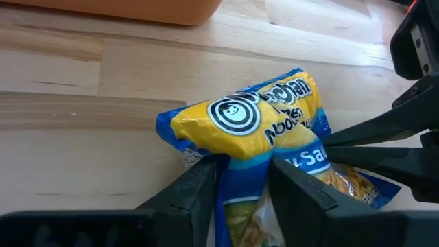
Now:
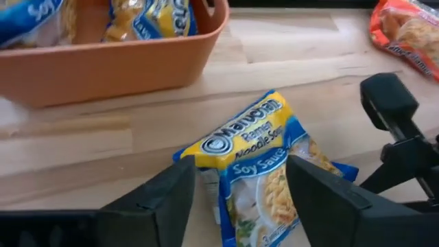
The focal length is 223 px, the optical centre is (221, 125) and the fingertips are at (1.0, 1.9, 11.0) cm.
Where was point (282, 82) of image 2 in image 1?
[307, 55]
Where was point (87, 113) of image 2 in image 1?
[35, 27]
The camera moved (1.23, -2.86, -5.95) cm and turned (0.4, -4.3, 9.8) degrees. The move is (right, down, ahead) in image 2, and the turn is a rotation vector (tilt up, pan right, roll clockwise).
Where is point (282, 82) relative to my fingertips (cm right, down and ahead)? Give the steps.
Same point in image 1: (307, 55)
Lens distortion: small
Without the rotation = (307, 55) rotated by (-0.4, 4.3, -9.8) degrees = (313, 39)
Disparity in y = 39 − 82 = -43 px
Pixels from centre = 39 − 125 = -86 px
Depth = (focal length × move down − pixels from centre × move ahead) ÷ disparity = (223 × (-2.86) − (-86) × (-5.95)) ÷ (-43) = (-637.78 − 511.7) ÷ (-43) = -1149.48 ÷ (-43) = 26.7 cm
Right of the camera = (x − centre x) × depth ÷ focal length = (282 − 221) × 26.7 ÷ 223 = 7.3 cm
Down from the camera = (y − centre y) × depth ÷ focal length = (82 − 125) × 26.7 ÷ 223 = -5.1 cm
From the fingertips = (right, down, depth) − fingertips = (7.3, -5.1, 26.7) − (1.0, 1.9, 11.0) = (6.3, -7.0, 15.7) cm
Between the fingers? no
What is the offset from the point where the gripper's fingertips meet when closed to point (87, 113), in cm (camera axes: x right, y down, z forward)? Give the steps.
Same point in image 1: (35, 27)
Lens distortion: small
Without the rotation = (35, 27) rotated by (-0.4, 4.3, -9.8) degrees = (49, 64)
Disparity in y = 64 − 113 = -49 px
Pixels from centre = 64 − 125 = -61 px
Depth = (focal length × move down − pixels from centre × move ahead) ÷ disparity = (223 × (-2.86) − (-61) × (-5.95)) ÷ (-49) = (-637.78 − 362.95) ÷ (-49) = -1000.73 ÷ (-49) = 20.4 cm
Right of the camera = (x − centre x) × depth ÷ focal length = (87 − 221) × 20.4 ÷ 223 = -12.3 cm
Down from the camera = (y − centre y) × depth ÷ focal length = (113 − 125) × 20.4 ÷ 223 = -1.1 cm
From the fingertips = (right, down, depth) − fingertips = (-12.3, -1.1, 20.4) − (1.0, 1.9, 11.0) = (-13.3, -3.0, 9.4) cm
Between the fingers? no
